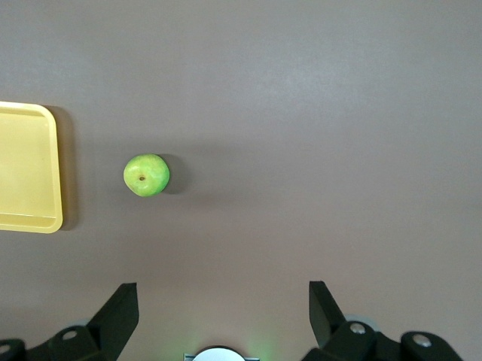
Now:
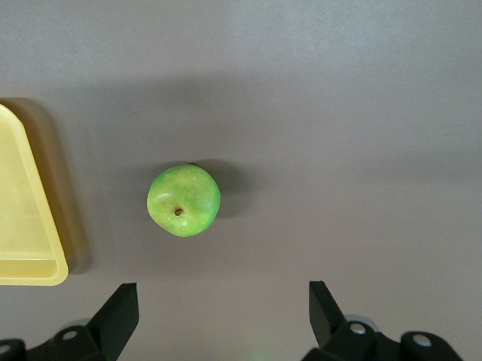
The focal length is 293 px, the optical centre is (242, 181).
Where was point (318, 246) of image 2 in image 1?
[232, 217]
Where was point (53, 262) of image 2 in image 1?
[53, 218]
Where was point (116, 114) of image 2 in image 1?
[112, 121]
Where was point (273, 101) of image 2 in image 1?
[205, 122]
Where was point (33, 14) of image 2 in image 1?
[74, 62]
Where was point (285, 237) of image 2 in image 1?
[211, 209]
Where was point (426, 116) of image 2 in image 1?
[291, 138]
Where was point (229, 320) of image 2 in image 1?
[171, 274]
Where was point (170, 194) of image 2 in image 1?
[138, 166]
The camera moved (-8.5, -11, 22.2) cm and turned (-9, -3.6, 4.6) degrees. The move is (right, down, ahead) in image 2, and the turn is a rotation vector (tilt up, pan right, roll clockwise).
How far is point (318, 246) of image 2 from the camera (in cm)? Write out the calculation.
In image 1: (232, 217)
Lens distortion: small
Without the rotation = (232, 217) rotated by (9, 3.6, -4.6) degrees = (251, 171)
Disparity in y = 171 - 246 = -75 px
Pixels from centre = 171 - 181 = -10 px
Depth = (focal length * move down - pixels from centre * move ahead) / disparity = (293 * (-11) - (-10) * 22.2) / (-75) = (-3223 - (-222)) / (-75) = -3001 / (-75) = 40.0 cm
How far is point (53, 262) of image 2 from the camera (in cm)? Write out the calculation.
In image 1: (53, 218)
Lens distortion: small
Without the rotation = (53, 218) rotated by (9, 3.6, -4.6) degrees = (82, 185)
Disparity in y = 185 - 262 = -77 px
Pixels from centre = 185 - 181 = 4 px
Depth = (focal length * move down - pixels from centre * move ahead) / disparity = (293 * (-11) - 4 * 22.2) / (-77) = (-3223 - 88.8) / (-77) = -3311.8 / (-77) = 43.0 cm
